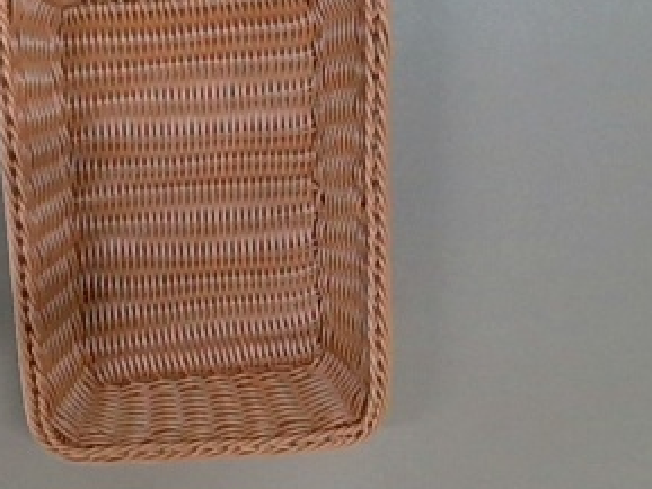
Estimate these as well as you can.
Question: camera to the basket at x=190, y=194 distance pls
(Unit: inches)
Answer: 24

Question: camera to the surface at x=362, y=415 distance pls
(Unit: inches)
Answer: 24

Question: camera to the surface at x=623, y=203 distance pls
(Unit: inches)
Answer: 26

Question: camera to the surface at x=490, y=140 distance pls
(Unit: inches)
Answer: 25

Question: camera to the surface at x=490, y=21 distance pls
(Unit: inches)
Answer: 24

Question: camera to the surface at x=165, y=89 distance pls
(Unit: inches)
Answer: 23

